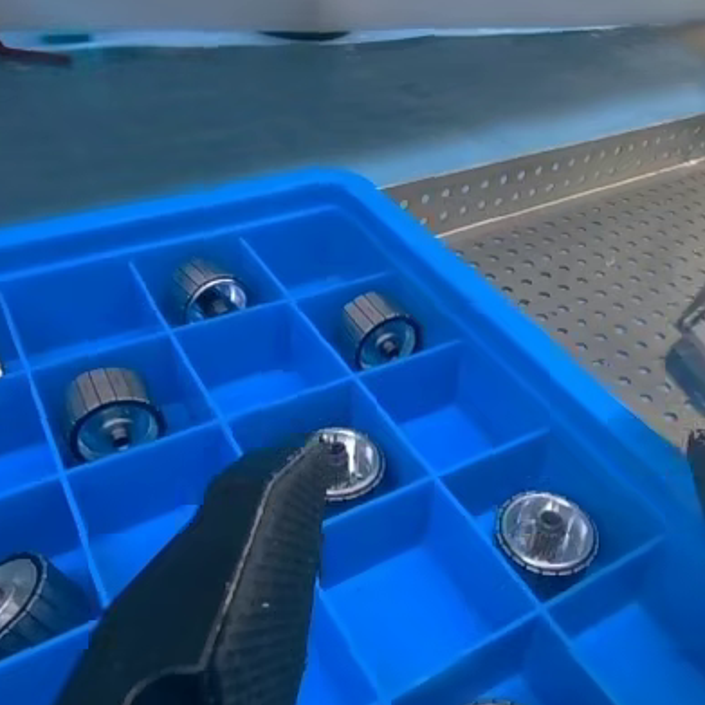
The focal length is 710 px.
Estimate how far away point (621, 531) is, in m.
0.233
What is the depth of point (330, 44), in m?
0.679
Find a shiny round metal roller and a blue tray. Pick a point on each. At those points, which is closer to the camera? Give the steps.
Shiny round metal roller: at (112, 415), depth: about 24.6 cm
Blue tray: at (428, 624), depth: about 22.3 cm
Comparison: 22.3 < 24.6
Answer: blue tray
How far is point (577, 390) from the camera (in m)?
0.244
